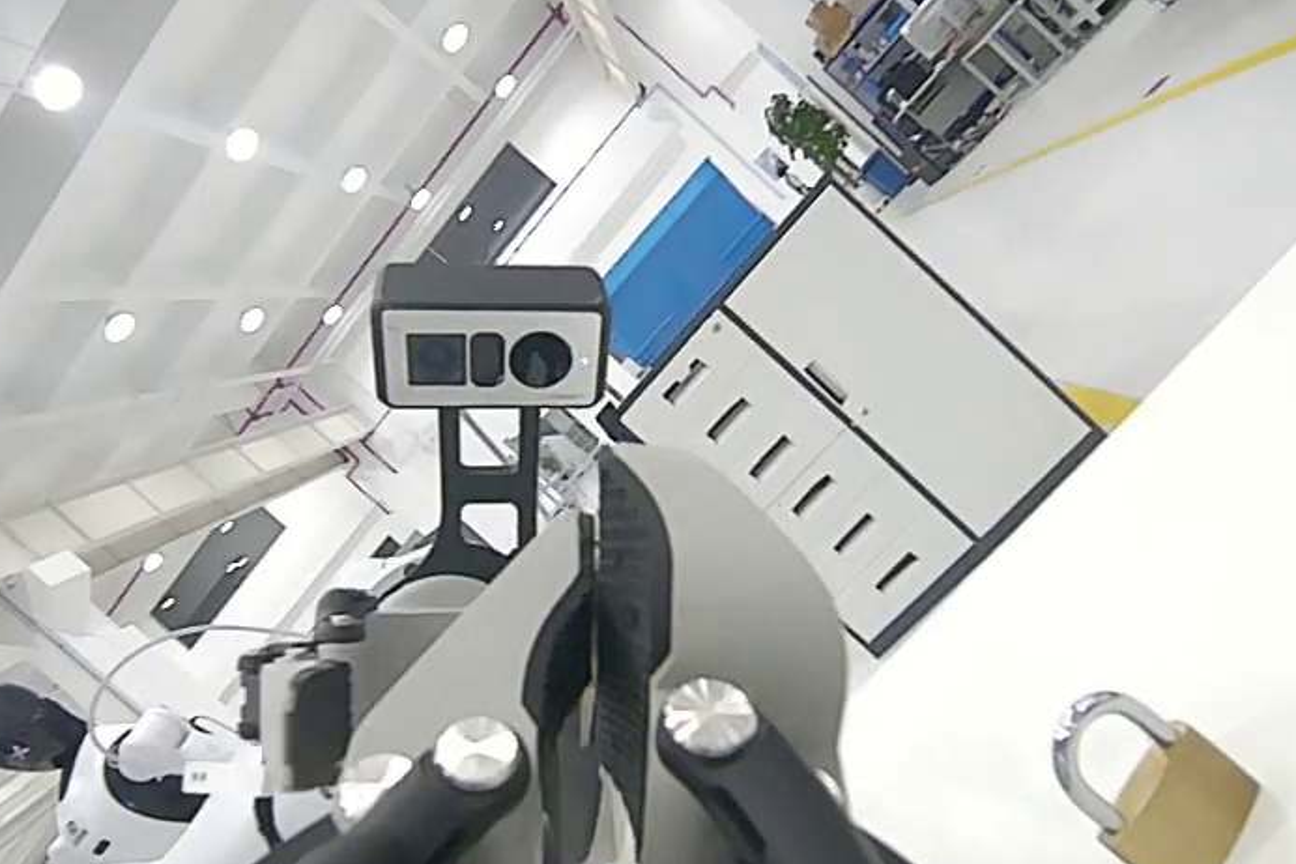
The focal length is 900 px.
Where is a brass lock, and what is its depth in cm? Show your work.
Pixel: (1166, 803)
Edge pixels: (1102, 844), (1192, 727)
Apparent span = √((1192 - 1102)² + (844 - 727)²) = 148 px
True span ≈ 4.4 cm
Depth = focal length · true span / apparent span = 900 · 4.4 / 148 = 26.8 cm
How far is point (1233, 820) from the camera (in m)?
0.259
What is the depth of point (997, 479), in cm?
201.7
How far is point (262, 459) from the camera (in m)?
6.343
